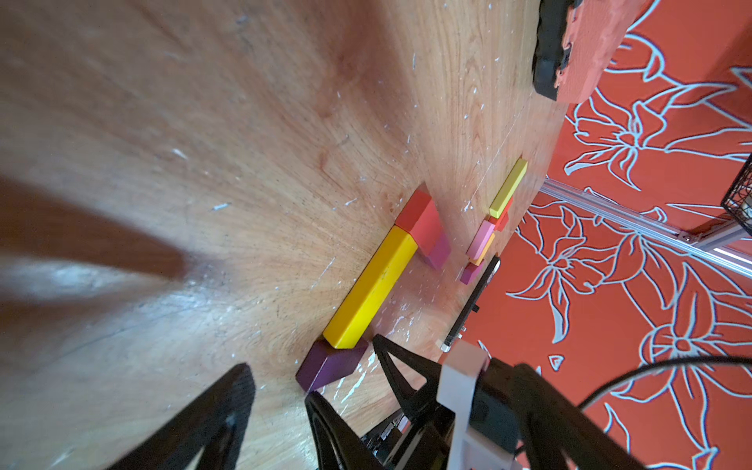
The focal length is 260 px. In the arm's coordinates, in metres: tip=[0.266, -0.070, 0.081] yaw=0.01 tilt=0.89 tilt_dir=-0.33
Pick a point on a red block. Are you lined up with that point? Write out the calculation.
Red block: pixel (420, 220)
Where the gripper would land, going straight down: (276, 277)
Offset right in the picture: about 0.101 m
Offset up in the picture: about -0.023 m (measured parallel to the ground, though from here the point appears above the landing spot)
Picture right, in the arm's axes = (cos(yaw), sin(yaw)) = (cos(0.01), sin(0.01)) = (1.000, 0.010)
Picture up, in the arm's axes = (-sin(yaw), cos(yaw)) = (-0.010, 1.000)
Move = offset right * picture right + offset up * picture up = 0.101 * (1.000, 0.010) + (-0.023) * (-0.010, 1.000) = (0.101, -0.022) m
New position = tip + move = (0.266, -0.070) + (0.101, -0.022) = (0.367, -0.092) m
Length of the move = sqrt(0.101^2 + (-0.022)^2) = 0.103 m
Lined up (within 0.02 m)? 0.103 >= 0.02, so no
